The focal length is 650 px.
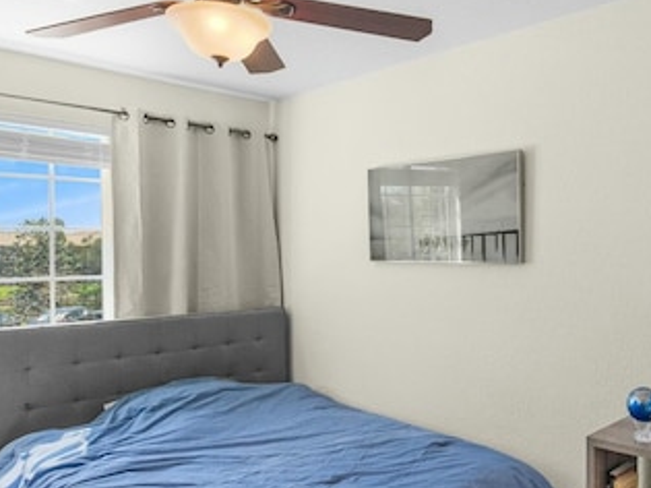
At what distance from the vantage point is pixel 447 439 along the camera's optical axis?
294 cm

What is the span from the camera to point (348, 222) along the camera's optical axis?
3.89 m

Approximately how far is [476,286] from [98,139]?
7.56 feet

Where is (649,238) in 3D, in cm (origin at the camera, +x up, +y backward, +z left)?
(2, -238, -127)

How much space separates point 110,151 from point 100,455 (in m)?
1.71

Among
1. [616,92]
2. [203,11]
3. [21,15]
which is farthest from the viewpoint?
[21,15]

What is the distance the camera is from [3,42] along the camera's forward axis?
3575mm

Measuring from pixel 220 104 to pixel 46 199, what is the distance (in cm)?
113

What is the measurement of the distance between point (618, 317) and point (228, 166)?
2587 mm

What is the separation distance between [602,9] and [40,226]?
10.1 feet

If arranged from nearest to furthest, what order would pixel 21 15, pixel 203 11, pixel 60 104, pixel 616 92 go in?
pixel 203 11 < pixel 616 92 < pixel 21 15 < pixel 60 104

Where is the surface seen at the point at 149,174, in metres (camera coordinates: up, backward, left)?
(0.39, -4.01, 0.97)

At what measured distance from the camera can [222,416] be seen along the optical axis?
11.4 ft

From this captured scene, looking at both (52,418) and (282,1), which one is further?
(52,418)

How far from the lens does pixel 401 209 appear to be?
347 cm

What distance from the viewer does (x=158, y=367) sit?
153 inches

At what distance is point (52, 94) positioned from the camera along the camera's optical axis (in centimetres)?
380

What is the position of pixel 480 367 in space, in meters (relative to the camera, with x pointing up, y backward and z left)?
(-0.60, -3.07, -0.76)

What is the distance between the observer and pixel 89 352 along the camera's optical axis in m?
3.71

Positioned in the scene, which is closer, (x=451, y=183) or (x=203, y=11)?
(x=203, y=11)

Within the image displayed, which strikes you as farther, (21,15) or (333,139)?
(333,139)

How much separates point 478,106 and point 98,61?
2.07 meters

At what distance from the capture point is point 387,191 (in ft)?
11.7
